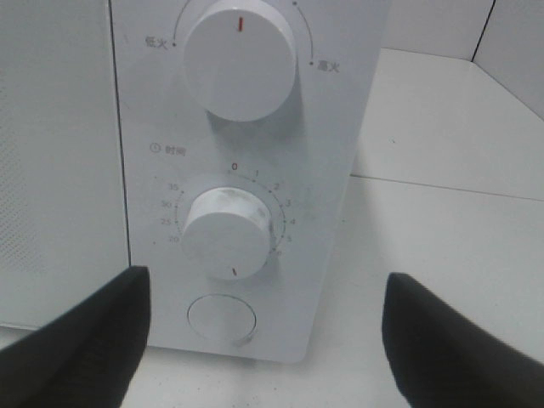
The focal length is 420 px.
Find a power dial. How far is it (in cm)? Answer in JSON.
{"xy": [240, 59], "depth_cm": 13.7}
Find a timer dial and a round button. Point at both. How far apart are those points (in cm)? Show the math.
Timer dial: pixel (228, 235), depth ≈ 17.1 cm
Round button: pixel (221, 319), depth ≈ 22.0 cm
Difference in the image plane ≈ 4.9 cm
Depth difference = 22.0 − 17.1 = 4.9 cm
Distance = √(difference in the image plane² + depth difference²) = √(4.9² + 4.9²) = 6.9 cm
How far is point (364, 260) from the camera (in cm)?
34.1
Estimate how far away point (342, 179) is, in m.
0.175
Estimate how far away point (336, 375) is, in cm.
25.2
